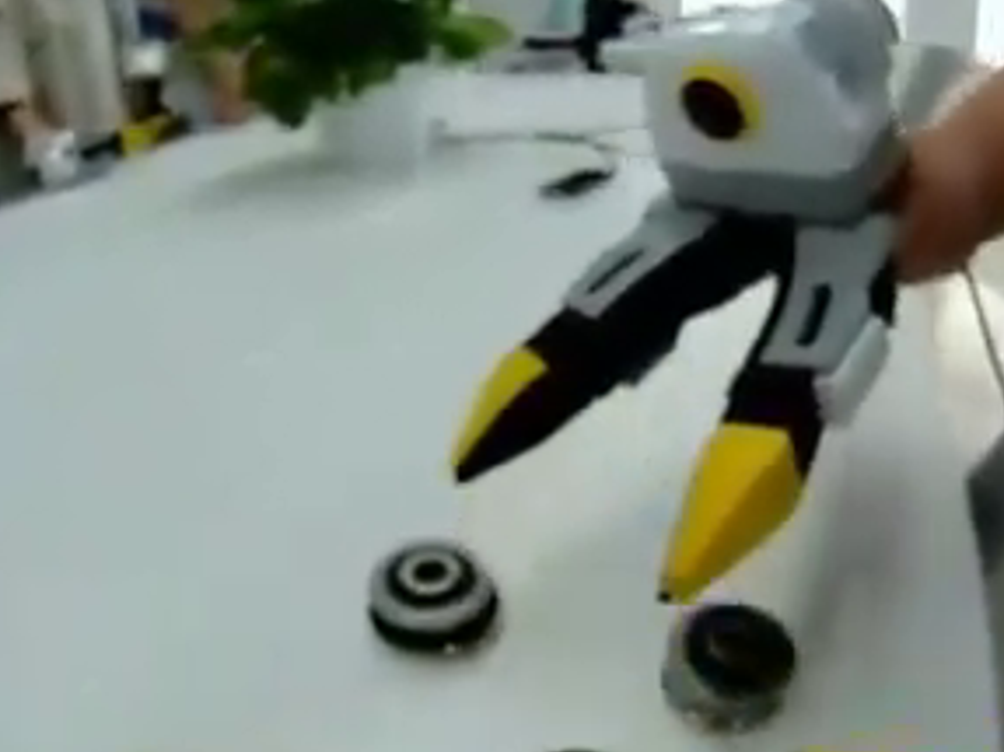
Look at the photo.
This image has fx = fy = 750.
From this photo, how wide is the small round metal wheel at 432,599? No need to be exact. 4 centimetres.
